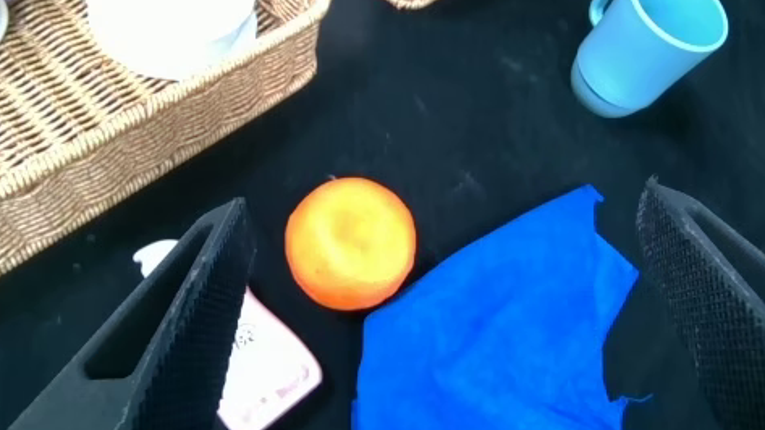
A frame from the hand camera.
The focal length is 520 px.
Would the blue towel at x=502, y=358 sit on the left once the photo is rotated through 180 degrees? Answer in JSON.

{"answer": "yes"}

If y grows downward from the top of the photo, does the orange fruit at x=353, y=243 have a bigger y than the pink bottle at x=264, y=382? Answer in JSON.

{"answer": "no"}

